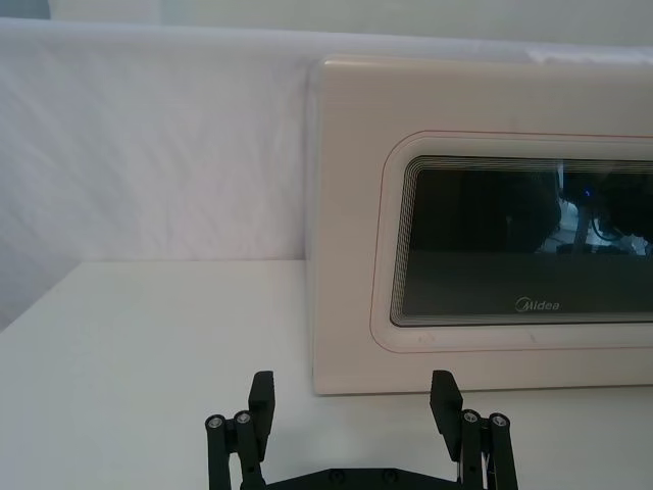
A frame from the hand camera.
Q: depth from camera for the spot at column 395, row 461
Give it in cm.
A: 26.9 cm
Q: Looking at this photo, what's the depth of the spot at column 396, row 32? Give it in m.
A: 0.581 m
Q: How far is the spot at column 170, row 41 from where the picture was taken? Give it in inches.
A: 18.1 in
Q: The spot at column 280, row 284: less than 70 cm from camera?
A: Yes
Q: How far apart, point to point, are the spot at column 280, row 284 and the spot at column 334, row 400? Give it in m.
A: 0.210 m
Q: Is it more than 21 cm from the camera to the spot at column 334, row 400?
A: Yes
